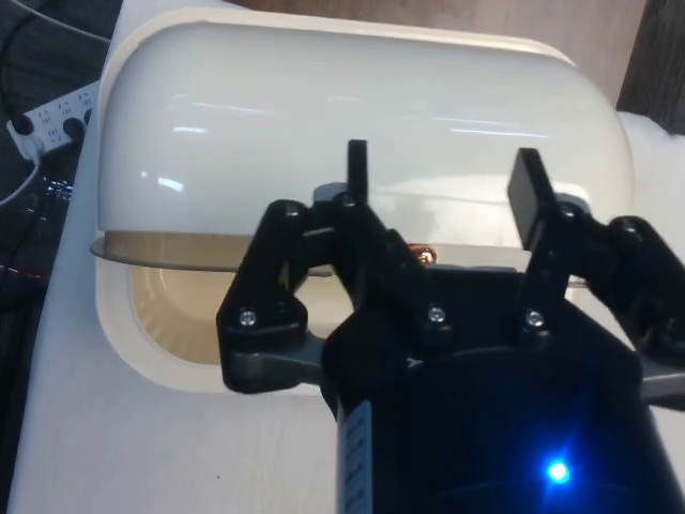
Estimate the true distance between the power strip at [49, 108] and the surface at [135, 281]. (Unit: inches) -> 39.0 in.
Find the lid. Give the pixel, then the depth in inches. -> [321, 108], 13.3 in
